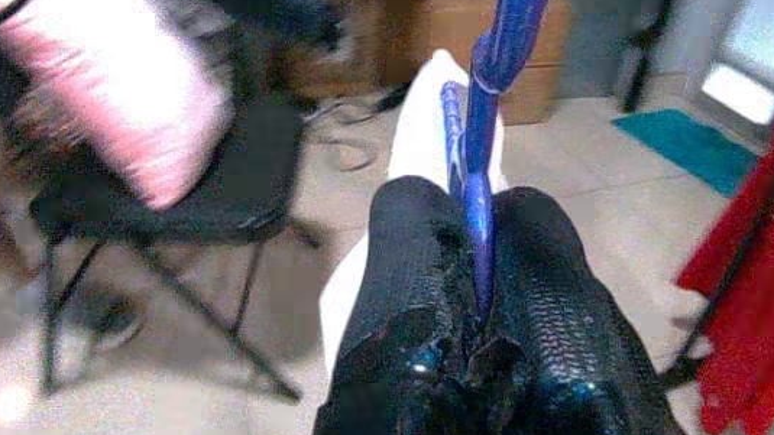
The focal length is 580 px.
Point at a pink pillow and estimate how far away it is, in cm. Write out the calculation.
Pixel: (90, 36)
Edge pixels: (71, 115), (167, 27)
Apparent size = √((167 - 71)² + (115 - 27)²) = 130 px
Real size ≈ 18.5 cm
Depth = focal length · real size / apparent size = 580 · 18.5 / 130 = 82.5 cm
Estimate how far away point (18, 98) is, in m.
0.725
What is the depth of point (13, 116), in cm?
71.1
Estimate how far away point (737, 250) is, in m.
0.940
